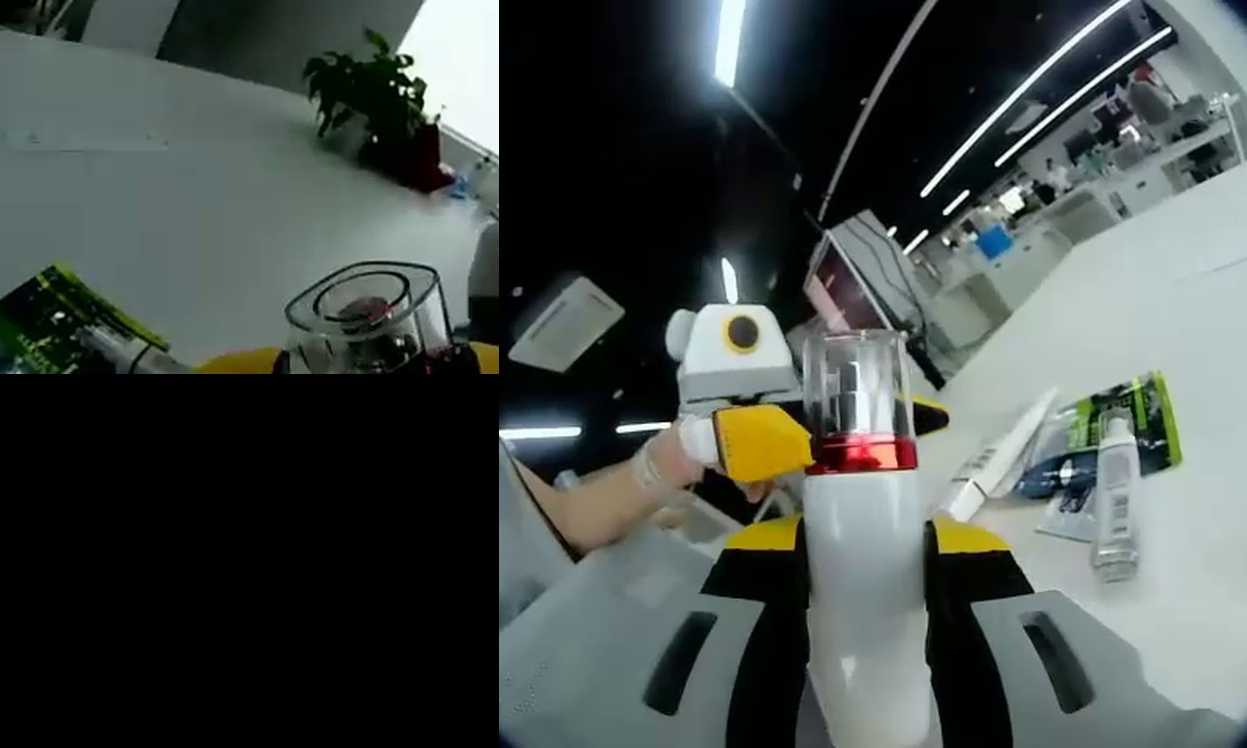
At what distance from the camera does the spot at (258, 57) appear? Answer in inches. Round it. -> 119 inches.
Between the broad white table at (118, 194) and the potted plant at (373, 99), what's the distance? Answer in inches. Round it. -> 30 inches.
In this photo, does the potted plant at (373, 99) lie less than 73 inches from the point the shot was taken from? Return a boolean. -> True
Is the broad white table at (118, 194) in excess of 30 inches from the lens? Return a boolean. -> False
